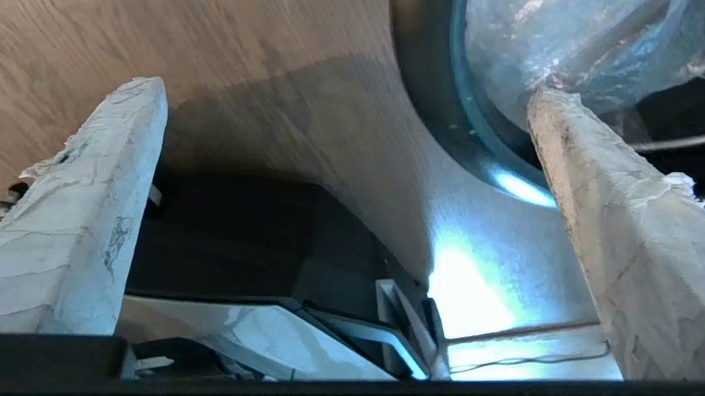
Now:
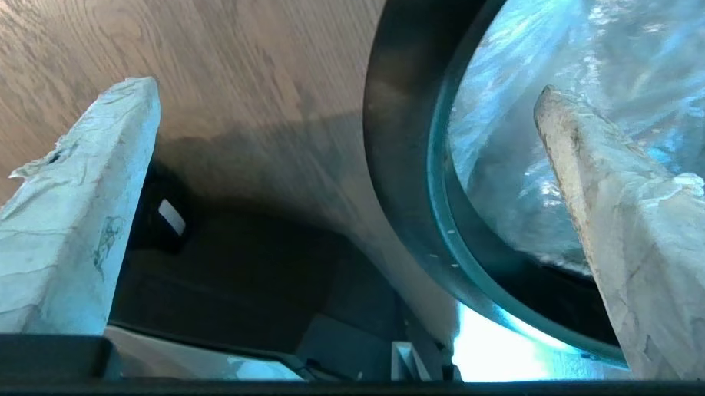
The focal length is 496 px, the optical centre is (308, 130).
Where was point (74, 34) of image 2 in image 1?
[23, 12]
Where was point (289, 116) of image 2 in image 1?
[255, 74]
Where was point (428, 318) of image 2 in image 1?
[404, 257]
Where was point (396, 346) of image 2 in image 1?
[380, 284]
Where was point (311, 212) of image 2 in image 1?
[284, 169]
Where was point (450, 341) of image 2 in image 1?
[425, 277]
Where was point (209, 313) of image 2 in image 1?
[204, 269]
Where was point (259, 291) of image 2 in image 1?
[248, 243]
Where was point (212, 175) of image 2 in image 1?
[182, 144]
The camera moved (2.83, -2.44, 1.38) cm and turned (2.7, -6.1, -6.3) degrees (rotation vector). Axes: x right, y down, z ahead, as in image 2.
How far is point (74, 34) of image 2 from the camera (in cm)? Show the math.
Same point in image 1: (23, 12)
Lens distortion: small
With the camera's turn undone = (23, 12) rotated by (-2.7, 6.1, 6.3) degrees = (104, 16)
Disparity in x = 104 - 74 = 30 px
Pixels from centre = 104 - 308 = -204 px
Depth = (focal length * move right - pixels from centre * move ahead) / disparity = (496 * 2.83 - (-204) * 1.38) / 30 = (1403.68 - (-281.52)) / 30 = 1685.2 / 30 = 56.2 cm
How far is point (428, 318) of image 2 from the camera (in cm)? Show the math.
Same point in image 1: (404, 257)
Lens distortion: small
With the camera's turn undone = (404, 257) rotated by (-2.7, 6.1, 6.3) degrees = (445, 299)
Disparity in y = 299 - 318 = -19 px
Pixels from centre = 299 - 130 = 169 px
Depth = (focal length * move down - pixels from centre * move ahead) / disparity = (496 * (-2.44) - 169 * 1.38) / (-19) = (-1210.24 - 233.22) / (-19) = -1443.46 / (-19) = 76.0 cm
